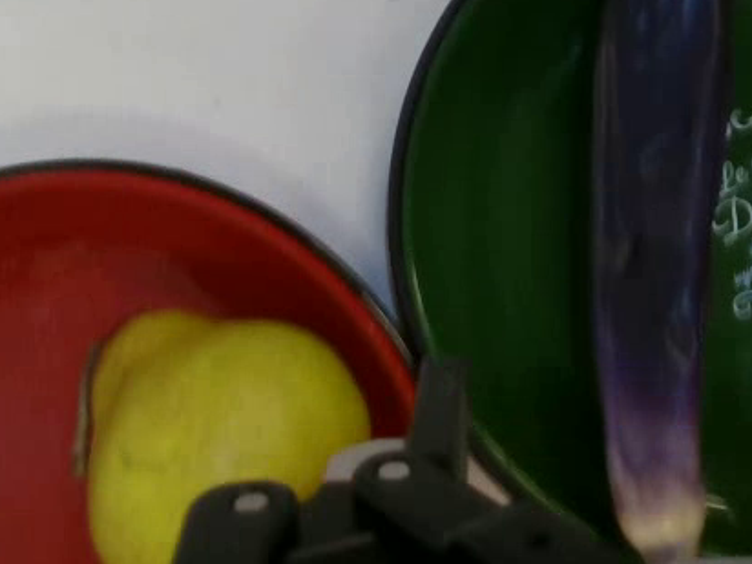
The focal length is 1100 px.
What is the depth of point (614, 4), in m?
0.32
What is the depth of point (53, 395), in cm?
35.4
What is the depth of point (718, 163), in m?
0.31
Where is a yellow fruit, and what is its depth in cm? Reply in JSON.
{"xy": [203, 402], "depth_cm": 28.5}
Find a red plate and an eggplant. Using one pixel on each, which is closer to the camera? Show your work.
Red plate: at (37, 256), depth ≈ 35.2 cm
Eggplant: at (661, 64), depth ≈ 31.1 cm
Depths: 31.1 < 35.2
Answer: eggplant
